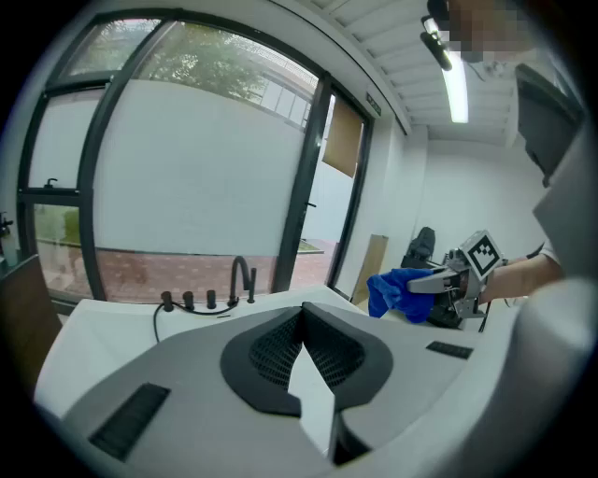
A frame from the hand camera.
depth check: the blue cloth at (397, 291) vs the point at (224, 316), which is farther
I'd go with the point at (224, 316).
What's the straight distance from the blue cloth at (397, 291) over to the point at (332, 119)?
Best guess: 1.62 m.
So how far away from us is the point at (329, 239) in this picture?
I'd say 1.62 m.
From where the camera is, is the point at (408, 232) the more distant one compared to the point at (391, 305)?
yes
